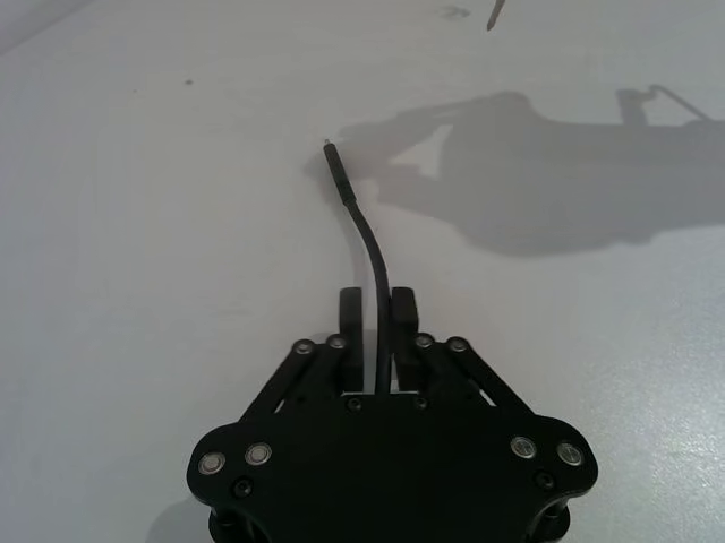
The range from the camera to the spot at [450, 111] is 25 centimeters.
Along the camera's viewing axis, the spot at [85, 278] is 22 centimeters out.
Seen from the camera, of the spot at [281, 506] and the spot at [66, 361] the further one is the spot at [66, 361].
